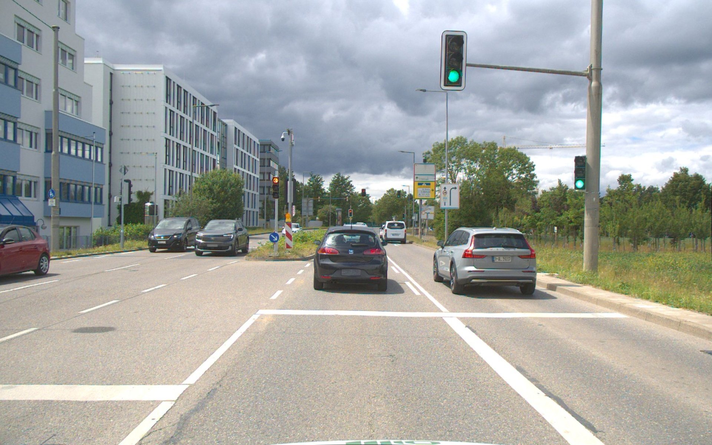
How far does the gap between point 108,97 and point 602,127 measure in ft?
215

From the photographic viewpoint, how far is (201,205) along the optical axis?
172 feet

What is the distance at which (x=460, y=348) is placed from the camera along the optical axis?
761 cm

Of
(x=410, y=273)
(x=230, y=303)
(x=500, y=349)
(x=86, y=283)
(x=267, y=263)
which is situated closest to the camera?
(x=500, y=349)

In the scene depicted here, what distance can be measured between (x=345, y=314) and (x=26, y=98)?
44294 mm

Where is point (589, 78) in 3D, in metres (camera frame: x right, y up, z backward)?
(5.96, 3.49, -15.64)

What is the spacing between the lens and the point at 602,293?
12726mm

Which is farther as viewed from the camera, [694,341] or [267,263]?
[267,263]

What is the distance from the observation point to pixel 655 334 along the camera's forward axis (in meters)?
8.53

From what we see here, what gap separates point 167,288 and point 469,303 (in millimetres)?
6957

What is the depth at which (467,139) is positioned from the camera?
79.4 m

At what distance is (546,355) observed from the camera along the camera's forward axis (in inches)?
284

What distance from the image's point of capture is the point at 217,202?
53.1m

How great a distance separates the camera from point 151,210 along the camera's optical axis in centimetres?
6435

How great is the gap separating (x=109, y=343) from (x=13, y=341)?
4.33ft

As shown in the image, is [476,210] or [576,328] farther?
[476,210]

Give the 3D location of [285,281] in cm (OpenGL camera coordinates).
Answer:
(-202, -158, -1581)

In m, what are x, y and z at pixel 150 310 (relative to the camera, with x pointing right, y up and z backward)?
(-3.67, -1.52, -10.38)

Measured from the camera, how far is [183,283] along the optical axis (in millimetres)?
14912

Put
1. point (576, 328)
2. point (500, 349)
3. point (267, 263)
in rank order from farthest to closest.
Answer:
point (267, 263), point (576, 328), point (500, 349)

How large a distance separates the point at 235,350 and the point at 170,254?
22795 millimetres

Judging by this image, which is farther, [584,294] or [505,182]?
[505,182]

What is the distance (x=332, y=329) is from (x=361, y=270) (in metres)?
4.48
